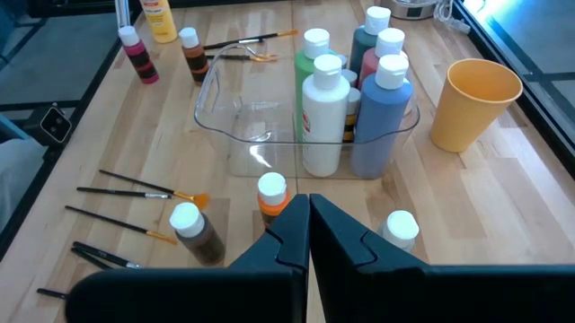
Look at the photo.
Hey, how wide's the dark bottle near (x=196, y=233)? In cm, please. A rough figure will do. Don't use digits. three centimetres
I'm about to grab the blue bottle near (x=386, y=89). How wide is it? In cm, please. A rough figure will do. Don't use digits. four centimetres
narrower than 4.3 centimetres, the orange cup? Answer yes or no. no
Which is farther away in this picture, the yellow bottle near (x=163, y=35) or the orange cup? the yellow bottle
